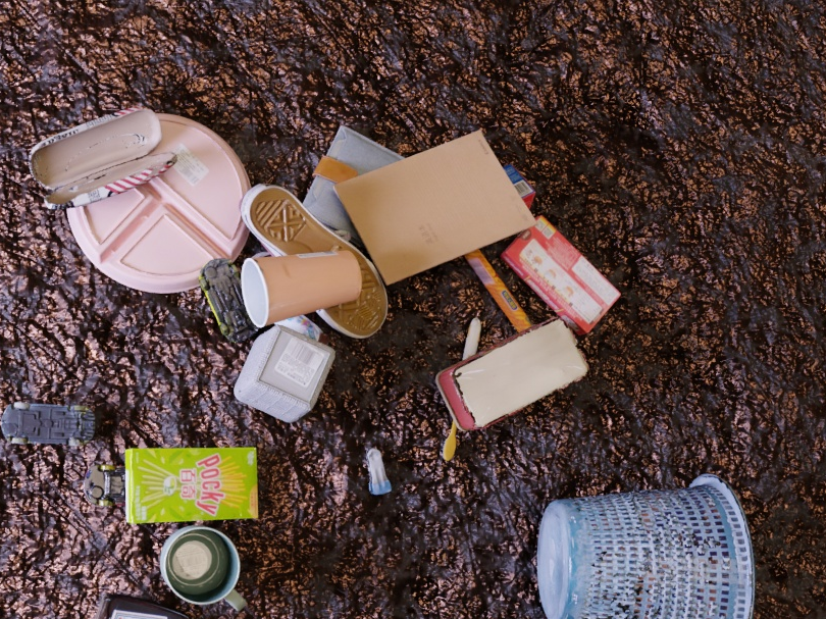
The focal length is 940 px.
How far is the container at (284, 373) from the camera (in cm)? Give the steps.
Opposite edges: (301, 334), (267, 413)
True size: about 10.1 cm
Size in pixels = sqrt((301 - 267)^2 + (413 - 334)^2) = 86 px
Depth = focal length * true size / size in pixels = 940 * 10.1 / 86 = 110.4 cm
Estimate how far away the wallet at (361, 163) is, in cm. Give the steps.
Opposite edges: (371, 139), (328, 228)
True size: about 12.5 cm
Size in pixels = sqrt((371 - 328)^2 + (228 - 139)^2) = 99 px
Depth = focal length * true size / size in pixels = 940 * 12.5 / 99 = 118.7 cm
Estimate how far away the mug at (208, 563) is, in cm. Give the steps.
Opposite edges: (159, 568), (240, 568)
True size: about 9.0 cm
Size in pixels = 240 - 159 = 81 px
Depth = focal length * true size / size in pixels = 940 * 9.0 / 81 = 104.4 cm
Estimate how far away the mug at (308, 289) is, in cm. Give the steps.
Opposite edges: (241, 292), (362, 281)
True size: about 13.8 cm
Size in pixels = sqrt((362 - 241)^2 + (292 - 281)^2) = 121 px
Depth = focal length * true size / size in pixels = 940 * 13.8 / 121 = 107.2 cm
